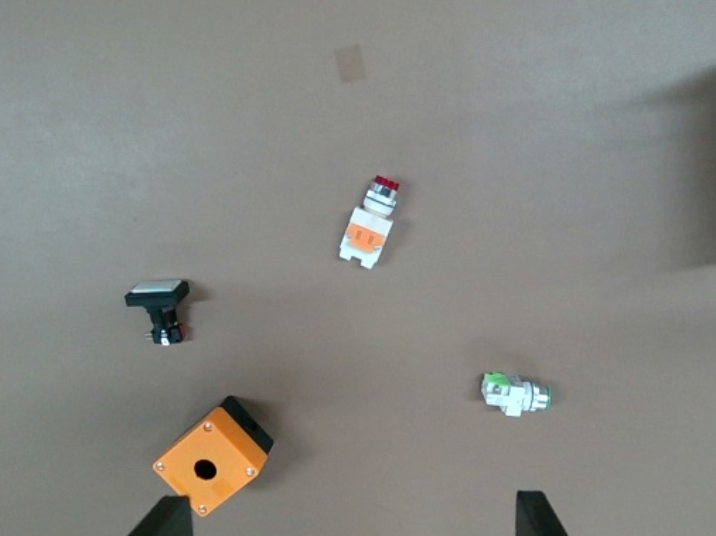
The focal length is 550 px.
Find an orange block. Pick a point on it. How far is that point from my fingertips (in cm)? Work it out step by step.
Where the fingertips would meet: at (357, 506), depth ≈ 16.4 cm
Orange block: at (220, 456), depth ≈ 50.8 cm
Ahead = object depth - fingertip depth = 50.8 - 16.4 = 34.4 cm
Right of the fingertips ≈ -15.0 cm
Down from the fingertips ≈ 8.4 cm
Total distance = √(ahead² + right² + down²) = √(34.4² + (-15.0)² + 8.4²) = 38.5 cm
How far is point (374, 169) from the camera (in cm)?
50.8
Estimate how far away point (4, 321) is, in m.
0.551
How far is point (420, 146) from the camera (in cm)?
50.3
